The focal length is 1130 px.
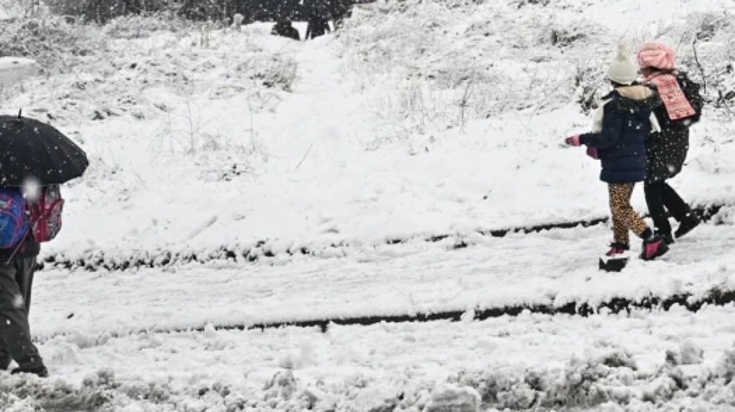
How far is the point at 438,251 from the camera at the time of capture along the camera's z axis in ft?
30.8

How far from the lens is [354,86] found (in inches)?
618

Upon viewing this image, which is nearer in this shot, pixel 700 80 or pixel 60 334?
pixel 60 334

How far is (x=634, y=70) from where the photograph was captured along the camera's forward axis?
7.89 meters

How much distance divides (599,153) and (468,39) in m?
10.3

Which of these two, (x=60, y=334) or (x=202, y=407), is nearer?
(x=202, y=407)

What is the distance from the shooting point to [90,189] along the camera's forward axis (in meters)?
12.5

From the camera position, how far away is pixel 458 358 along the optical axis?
6.71 m

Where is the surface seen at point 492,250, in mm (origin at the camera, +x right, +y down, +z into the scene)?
(1009, 357, 9168)

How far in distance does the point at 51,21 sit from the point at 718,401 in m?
23.1

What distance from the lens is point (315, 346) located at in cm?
747

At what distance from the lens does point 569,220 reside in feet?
30.9

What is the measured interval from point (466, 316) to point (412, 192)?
10.2 feet

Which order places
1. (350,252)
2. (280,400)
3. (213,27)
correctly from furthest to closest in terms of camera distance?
(213,27)
(350,252)
(280,400)

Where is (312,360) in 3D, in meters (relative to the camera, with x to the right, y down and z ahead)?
(-0.34, 0.96, 7.03)

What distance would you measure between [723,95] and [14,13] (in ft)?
110

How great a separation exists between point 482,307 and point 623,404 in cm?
242

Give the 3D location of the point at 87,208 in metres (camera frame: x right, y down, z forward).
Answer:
(-2.95, 0.02, 11.98)

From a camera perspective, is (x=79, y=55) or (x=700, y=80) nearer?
(x=700, y=80)

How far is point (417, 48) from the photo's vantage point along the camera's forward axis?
17.5 m

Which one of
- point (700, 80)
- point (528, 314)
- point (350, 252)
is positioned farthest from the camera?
point (700, 80)

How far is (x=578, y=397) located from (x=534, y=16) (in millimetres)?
14147

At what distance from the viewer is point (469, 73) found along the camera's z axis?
14990mm
